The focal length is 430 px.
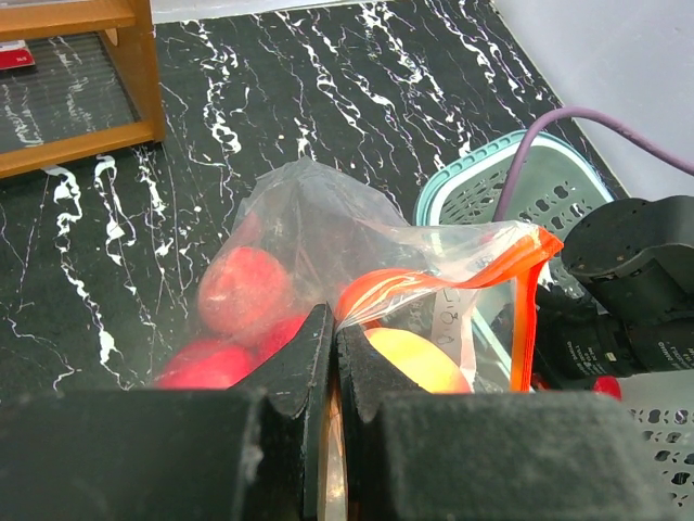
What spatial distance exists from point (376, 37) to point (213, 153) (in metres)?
0.321

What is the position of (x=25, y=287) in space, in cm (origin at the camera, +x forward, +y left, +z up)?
(36.0, 26.9, -2.0)

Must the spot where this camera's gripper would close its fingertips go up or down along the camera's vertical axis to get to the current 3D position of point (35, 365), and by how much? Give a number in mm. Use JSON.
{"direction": "down", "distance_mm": 64}

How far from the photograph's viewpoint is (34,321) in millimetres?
353

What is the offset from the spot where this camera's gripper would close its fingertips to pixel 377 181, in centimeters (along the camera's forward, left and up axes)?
(36.3, -4.8, 11.7)

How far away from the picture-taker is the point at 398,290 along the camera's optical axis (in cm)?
13.5

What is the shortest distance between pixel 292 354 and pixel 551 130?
0.677 m

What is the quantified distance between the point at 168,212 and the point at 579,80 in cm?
67.8

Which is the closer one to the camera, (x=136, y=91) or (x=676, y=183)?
(x=136, y=91)

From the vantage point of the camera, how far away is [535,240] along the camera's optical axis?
15.9 cm

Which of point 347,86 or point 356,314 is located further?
point 347,86

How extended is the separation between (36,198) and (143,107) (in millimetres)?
131

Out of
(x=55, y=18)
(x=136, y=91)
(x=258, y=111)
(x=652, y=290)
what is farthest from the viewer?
(x=258, y=111)

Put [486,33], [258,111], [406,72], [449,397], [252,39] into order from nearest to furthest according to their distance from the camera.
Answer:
[449,397] → [258,111] → [252,39] → [406,72] → [486,33]

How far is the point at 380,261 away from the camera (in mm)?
152

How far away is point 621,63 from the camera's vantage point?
634 mm

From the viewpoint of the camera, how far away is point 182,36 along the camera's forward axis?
0.513 m

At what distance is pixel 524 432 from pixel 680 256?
0.781ft

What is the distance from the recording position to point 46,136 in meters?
0.415

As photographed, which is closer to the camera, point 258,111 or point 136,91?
point 136,91

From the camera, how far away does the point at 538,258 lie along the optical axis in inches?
6.21

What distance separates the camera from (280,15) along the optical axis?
22.59 inches

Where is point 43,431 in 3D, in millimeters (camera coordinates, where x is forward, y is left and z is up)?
(32, 22, -13)

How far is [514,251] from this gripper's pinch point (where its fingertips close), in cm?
7.0

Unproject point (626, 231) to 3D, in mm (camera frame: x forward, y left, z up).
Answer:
(231, -158, 17)

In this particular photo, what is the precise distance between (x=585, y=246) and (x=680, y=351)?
84 millimetres

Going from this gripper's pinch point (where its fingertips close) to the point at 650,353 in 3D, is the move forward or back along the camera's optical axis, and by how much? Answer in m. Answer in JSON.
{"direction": "forward", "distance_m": 0.113}
